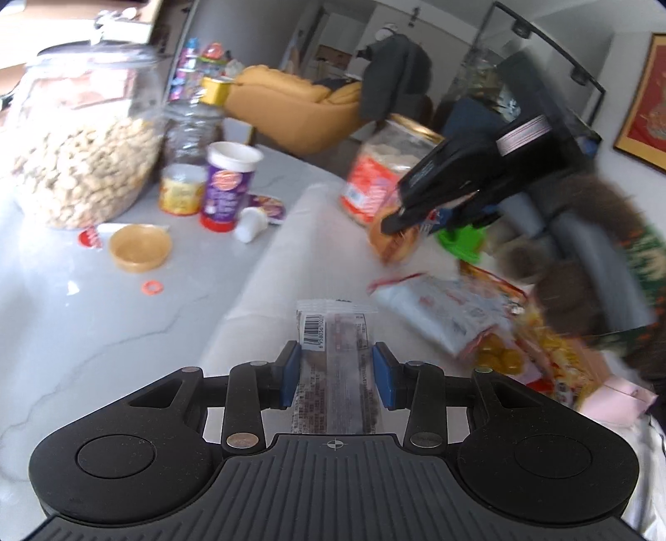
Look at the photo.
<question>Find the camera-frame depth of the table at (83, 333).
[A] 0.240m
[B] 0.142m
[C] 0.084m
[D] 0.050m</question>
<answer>[A]</answer>
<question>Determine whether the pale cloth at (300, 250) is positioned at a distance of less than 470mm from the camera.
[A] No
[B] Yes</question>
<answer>[B]</answer>
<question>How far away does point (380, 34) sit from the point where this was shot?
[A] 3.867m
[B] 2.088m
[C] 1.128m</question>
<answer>[A]</answer>
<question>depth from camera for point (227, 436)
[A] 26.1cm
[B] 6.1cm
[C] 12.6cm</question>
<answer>[B]</answer>
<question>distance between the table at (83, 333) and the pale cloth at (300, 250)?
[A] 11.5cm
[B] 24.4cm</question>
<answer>[B]</answer>
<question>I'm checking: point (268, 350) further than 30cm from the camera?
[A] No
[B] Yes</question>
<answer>[A]</answer>
